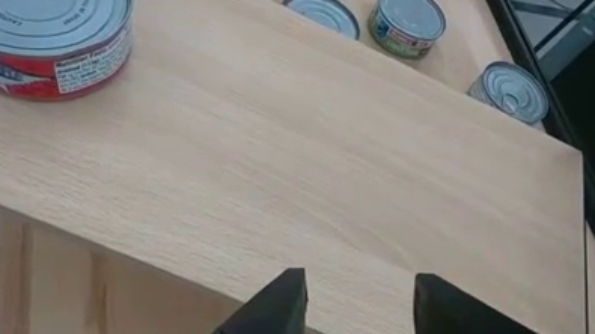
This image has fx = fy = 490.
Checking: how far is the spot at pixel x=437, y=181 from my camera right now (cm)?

28.4cm

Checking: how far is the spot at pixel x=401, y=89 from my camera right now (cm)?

31.6cm

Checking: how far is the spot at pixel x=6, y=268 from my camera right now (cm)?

33.2cm

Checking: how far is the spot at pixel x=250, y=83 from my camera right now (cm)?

28.2cm

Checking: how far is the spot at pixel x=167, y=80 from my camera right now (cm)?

26.7cm

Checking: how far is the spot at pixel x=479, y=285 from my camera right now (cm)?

25.5cm

